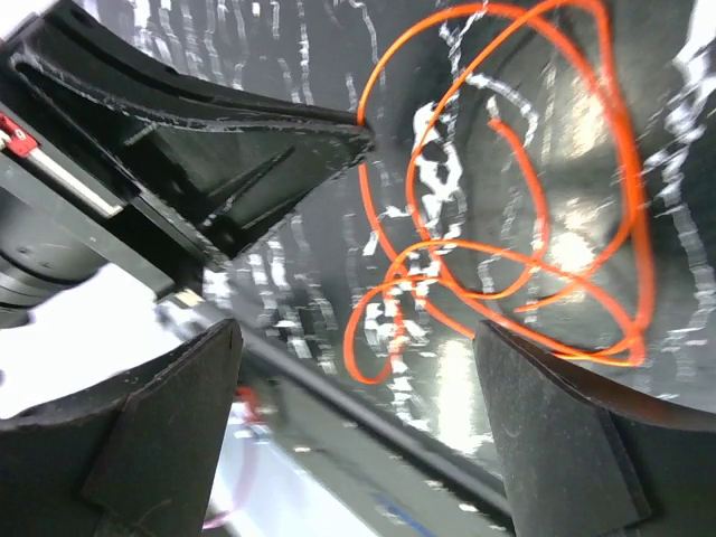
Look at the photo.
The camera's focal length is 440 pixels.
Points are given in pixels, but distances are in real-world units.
measured distance the spot at pixel (260, 403) to the spot at pixel (48, 120) ... 39.7 cm
closer to viewer the spot at pixel (48, 120) vs the spot at pixel (322, 509) ... the spot at pixel (48, 120)
distance from camera to the spot at pixel (391, 354) ... 28.4 cm
distance camera to the spot at pixel (432, 135) ... 20.0 cm
deeper of the spot at pixel (476, 224) and the spot at pixel (106, 328) ... the spot at pixel (106, 328)
real distance the spot at pixel (322, 509) to the spot at pixel (391, 354) ... 27.9 cm
